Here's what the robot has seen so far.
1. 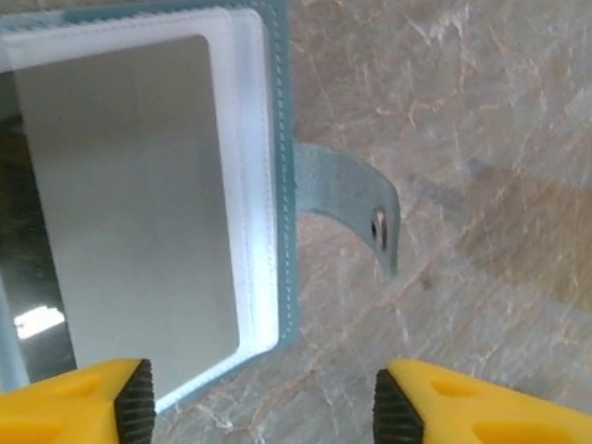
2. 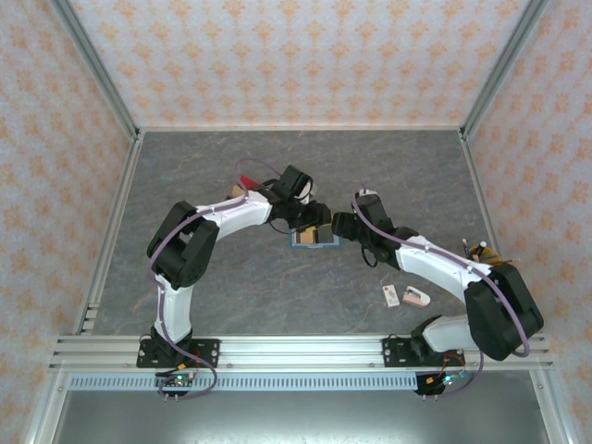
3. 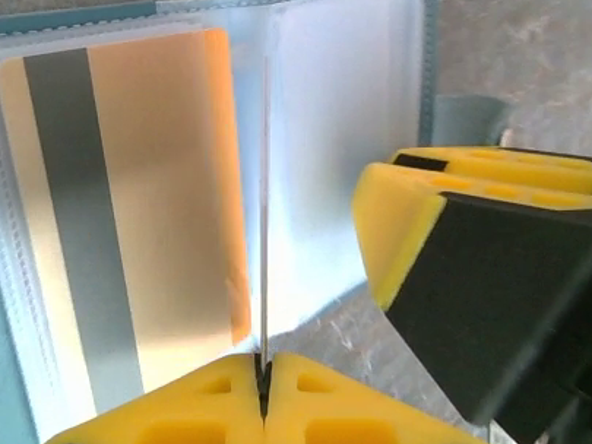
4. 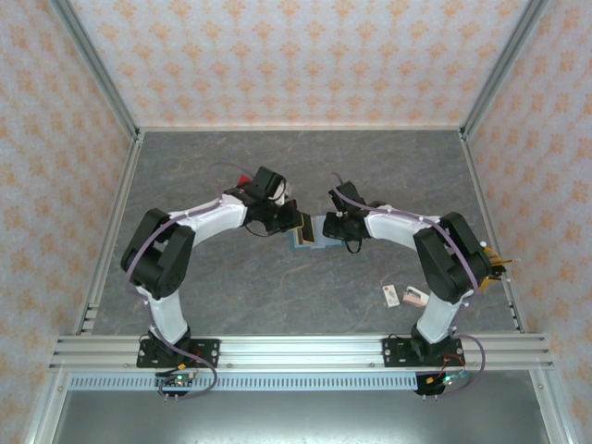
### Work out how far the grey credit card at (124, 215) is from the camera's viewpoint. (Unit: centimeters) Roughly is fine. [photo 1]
12 centimeters

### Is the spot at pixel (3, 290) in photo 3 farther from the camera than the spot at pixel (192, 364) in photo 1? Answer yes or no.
no

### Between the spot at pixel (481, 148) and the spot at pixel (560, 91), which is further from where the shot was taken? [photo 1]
the spot at pixel (560, 91)

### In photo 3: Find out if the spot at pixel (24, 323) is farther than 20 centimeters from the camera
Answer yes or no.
no

